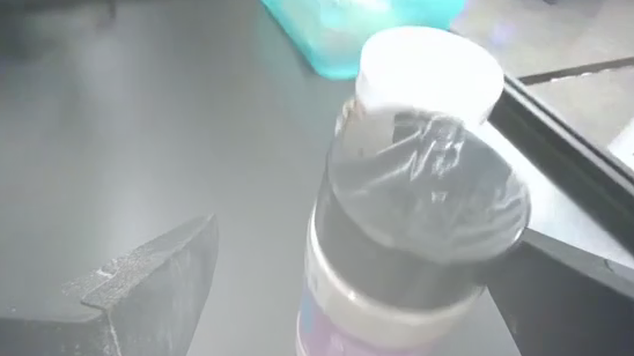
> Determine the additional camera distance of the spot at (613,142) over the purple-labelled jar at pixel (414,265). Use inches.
About 41.1 inches.
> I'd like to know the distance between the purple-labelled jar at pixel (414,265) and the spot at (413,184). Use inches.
About 0.7 inches.
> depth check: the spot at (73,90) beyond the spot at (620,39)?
No.
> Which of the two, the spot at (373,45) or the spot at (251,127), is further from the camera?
The spot at (251,127).
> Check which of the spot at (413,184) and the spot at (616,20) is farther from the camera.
The spot at (616,20).
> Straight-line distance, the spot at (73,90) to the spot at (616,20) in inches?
About 128.2 inches.
